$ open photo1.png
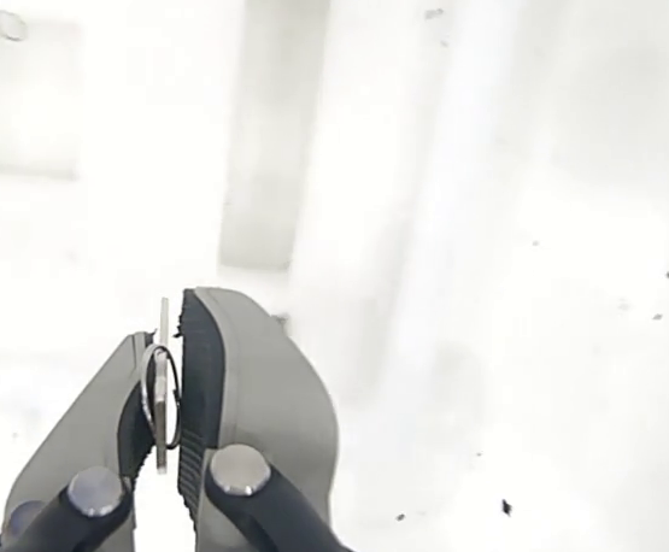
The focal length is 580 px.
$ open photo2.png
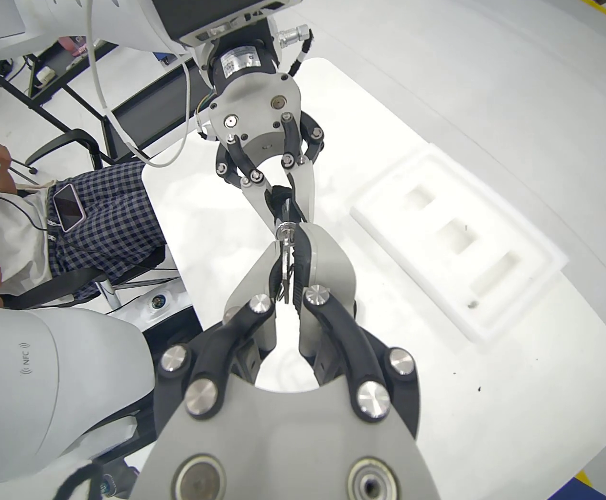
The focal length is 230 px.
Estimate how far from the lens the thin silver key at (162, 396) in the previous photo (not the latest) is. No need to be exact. Approx. 102 millimeters.
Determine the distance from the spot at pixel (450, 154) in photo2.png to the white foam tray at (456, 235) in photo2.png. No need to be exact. Approx. 973 millimeters.
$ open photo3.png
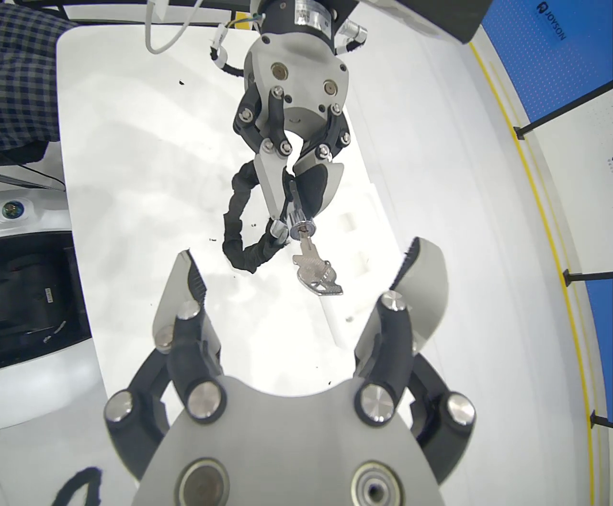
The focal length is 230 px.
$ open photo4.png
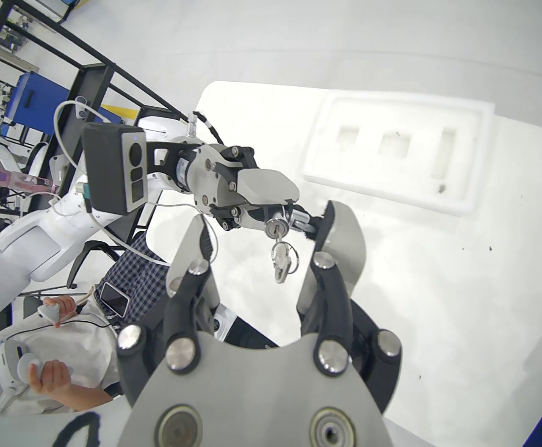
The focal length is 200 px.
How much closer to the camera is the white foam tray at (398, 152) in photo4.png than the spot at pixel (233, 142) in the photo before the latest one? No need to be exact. 84 millimeters.
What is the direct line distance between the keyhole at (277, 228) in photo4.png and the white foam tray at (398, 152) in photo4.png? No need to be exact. Approx. 363 millimeters.
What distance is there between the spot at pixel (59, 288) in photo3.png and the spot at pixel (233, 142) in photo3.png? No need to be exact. Approx. 634 millimeters.
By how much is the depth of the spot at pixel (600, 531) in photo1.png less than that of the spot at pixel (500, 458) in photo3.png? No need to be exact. 1072 millimeters.
